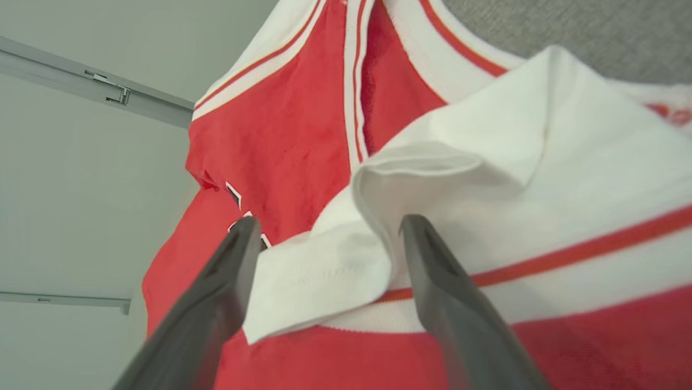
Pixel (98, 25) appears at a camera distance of 50.7 centimeters.
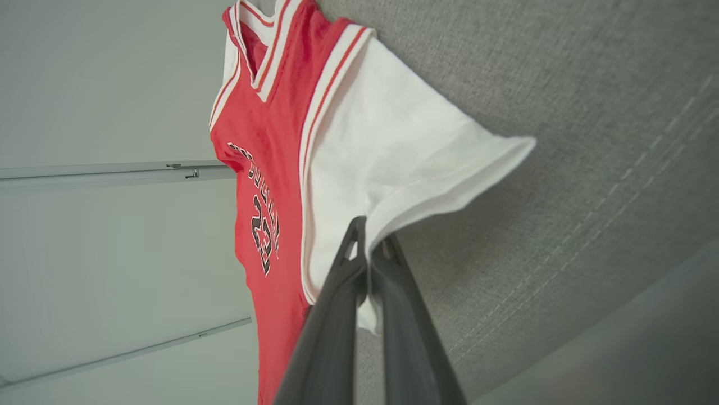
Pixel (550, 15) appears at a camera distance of 8.6 centimeters.
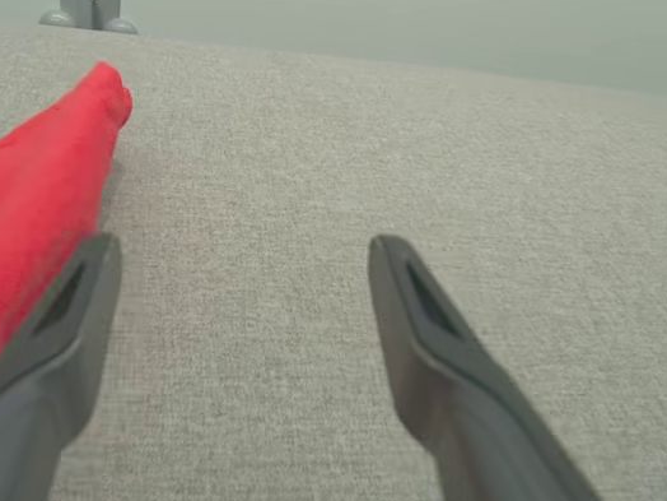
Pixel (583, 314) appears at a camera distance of 24.0 centimeters.
